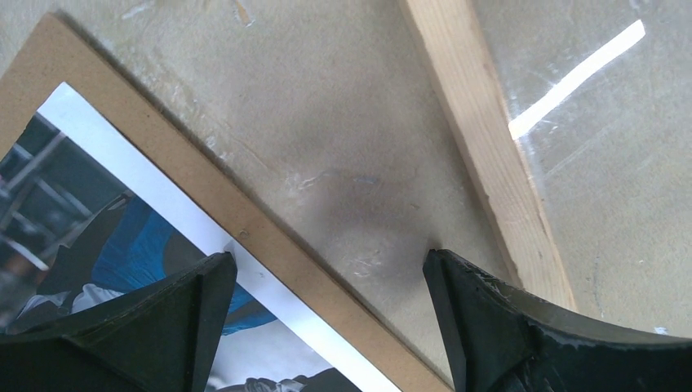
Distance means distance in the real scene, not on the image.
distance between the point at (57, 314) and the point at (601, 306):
25.7 cm
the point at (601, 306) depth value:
15.9 cm
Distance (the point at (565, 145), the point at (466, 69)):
5.7 cm
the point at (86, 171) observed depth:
13.8 cm
